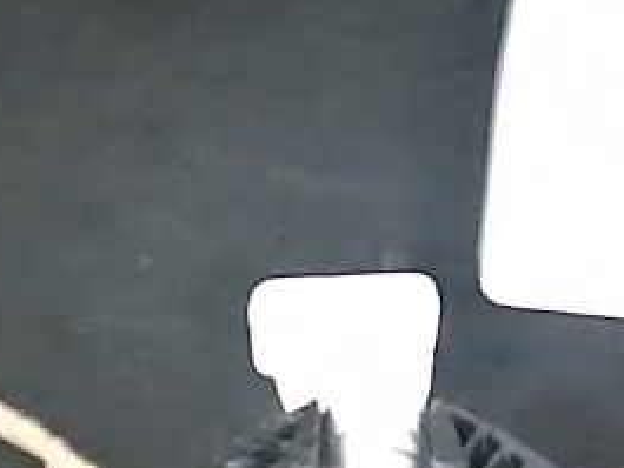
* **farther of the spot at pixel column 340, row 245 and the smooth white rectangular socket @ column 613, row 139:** The spot at pixel column 340, row 245
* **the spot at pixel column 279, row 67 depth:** 16.0 cm
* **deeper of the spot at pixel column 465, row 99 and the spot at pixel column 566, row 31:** The spot at pixel column 465, row 99
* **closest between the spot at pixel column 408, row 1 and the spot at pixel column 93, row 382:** The spot at pixel column 408, row 1
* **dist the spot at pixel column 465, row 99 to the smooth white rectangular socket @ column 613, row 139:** 2.7 cm
